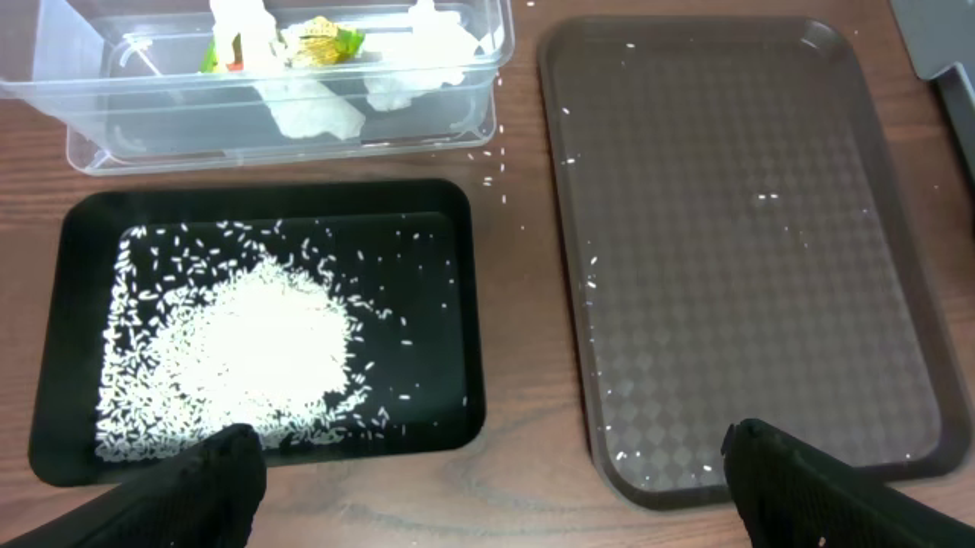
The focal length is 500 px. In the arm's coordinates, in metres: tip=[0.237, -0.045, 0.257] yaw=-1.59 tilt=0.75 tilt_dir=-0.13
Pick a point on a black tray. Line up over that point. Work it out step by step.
Black tray: pixel (374, 213)
Where the gripper would land: (448, 430)
Error right in the picture ≈ -0.063 m
Error up in the picture ≈ 0.159 m
Picture right, in the arm's axes = (cos(yaw), sin(yaw)) = (cos(-1.59), sin(-1.59)) = (-0.019, -1.000)
Picture up, in the arm's axes = (-sin(yaw), cos(yaw)) = (1.000, -0.019)
Move = error right × picture right + error up × picture up = -0.063 × (-0.019, -1.000) + 0.159 × (1.000, -0.019) = (0.160, 0.060) m
Target = tip + move = (0.237, -0.045) + (0.160, 0.060) = (0.397, 0.015) m
Length of the move = √(0.160² + 0.060²) = 0.171 m
Lined up already (within 0.02 m)? 0.171 ≥ 0.02, so no
